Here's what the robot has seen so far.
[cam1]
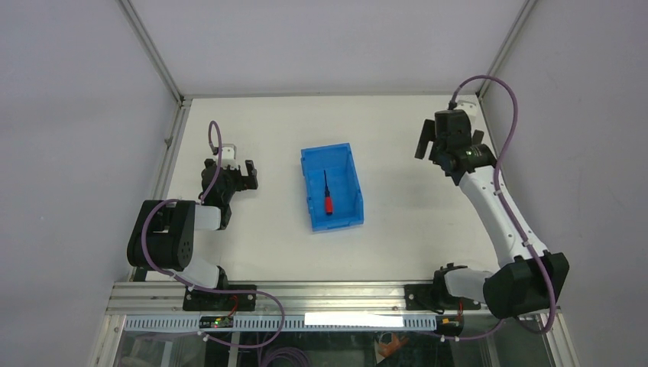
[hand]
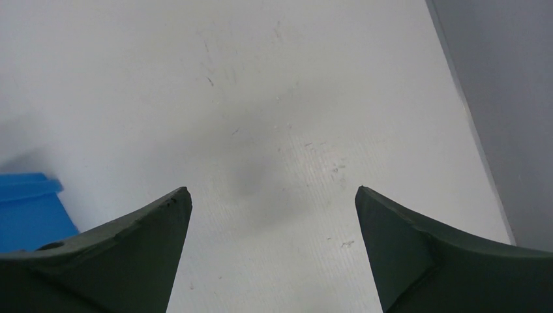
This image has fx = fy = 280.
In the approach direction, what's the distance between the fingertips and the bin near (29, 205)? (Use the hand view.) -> About 63 mm, forward only.
